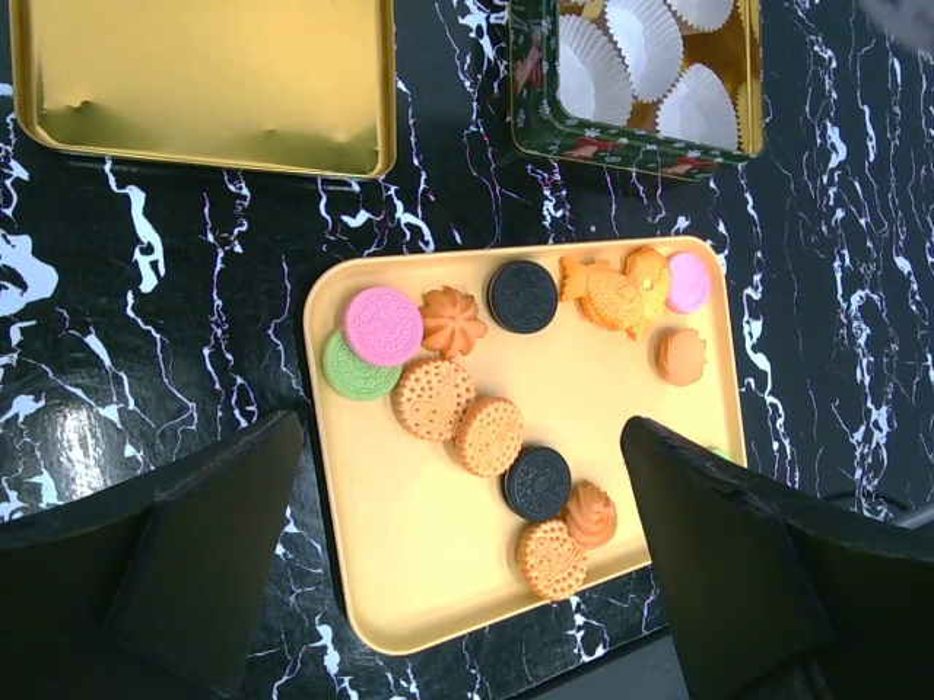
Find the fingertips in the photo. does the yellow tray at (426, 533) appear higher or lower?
lower
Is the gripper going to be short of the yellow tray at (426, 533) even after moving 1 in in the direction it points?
yes
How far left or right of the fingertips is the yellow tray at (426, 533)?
left 0.9 in
